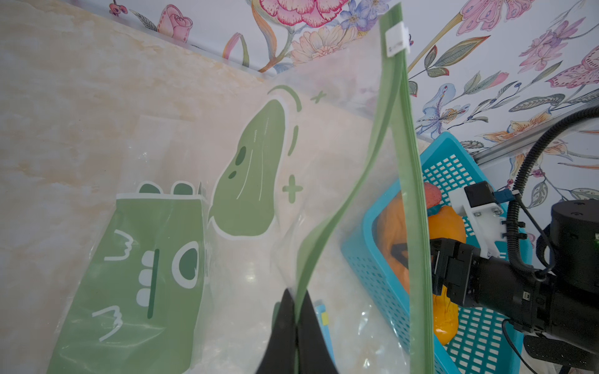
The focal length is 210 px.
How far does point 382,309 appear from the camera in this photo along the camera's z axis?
0.32 m

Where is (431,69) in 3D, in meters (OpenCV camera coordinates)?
(0.277, -0.218, 0.431)

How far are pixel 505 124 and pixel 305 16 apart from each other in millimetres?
631

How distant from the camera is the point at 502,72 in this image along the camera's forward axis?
441 millimetres

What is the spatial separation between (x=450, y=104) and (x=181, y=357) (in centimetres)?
67.6

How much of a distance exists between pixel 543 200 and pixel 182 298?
883 millimetres

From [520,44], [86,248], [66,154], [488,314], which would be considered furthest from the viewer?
[520,44]

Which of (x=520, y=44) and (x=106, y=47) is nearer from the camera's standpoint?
(x=106, y=47)

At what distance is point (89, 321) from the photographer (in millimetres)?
194

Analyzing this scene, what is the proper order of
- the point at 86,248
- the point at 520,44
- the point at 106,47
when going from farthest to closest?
the point at 520,44 → the point at 106,47 → the point at 86,248

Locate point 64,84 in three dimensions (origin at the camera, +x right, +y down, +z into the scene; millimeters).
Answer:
(-285, -113, 257)

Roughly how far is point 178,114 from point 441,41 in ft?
1.54

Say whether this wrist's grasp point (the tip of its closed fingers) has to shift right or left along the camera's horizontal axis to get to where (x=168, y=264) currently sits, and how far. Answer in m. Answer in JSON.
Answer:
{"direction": "left", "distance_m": 0.142}

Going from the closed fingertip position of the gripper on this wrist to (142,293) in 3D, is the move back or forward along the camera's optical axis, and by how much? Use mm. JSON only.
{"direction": "forward", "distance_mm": 120}

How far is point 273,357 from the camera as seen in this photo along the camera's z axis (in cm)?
6.1

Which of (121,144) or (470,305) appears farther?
(121,144)

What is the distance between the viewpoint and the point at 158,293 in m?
0.22

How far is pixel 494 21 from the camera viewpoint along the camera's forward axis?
354mm

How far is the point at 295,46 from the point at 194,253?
0.36 metres

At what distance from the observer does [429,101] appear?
50.8 cm

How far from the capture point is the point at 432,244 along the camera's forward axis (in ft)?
0.89

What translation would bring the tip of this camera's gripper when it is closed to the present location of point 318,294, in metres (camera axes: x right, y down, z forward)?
(0.031, 0.099, 0.202)

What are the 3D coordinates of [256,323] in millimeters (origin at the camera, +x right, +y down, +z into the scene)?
(-48, 158, 251)

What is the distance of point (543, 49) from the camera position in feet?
1.30

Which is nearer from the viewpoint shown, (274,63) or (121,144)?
(121,144)

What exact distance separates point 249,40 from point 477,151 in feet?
2.58

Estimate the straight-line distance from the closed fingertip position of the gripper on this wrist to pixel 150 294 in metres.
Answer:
0.20
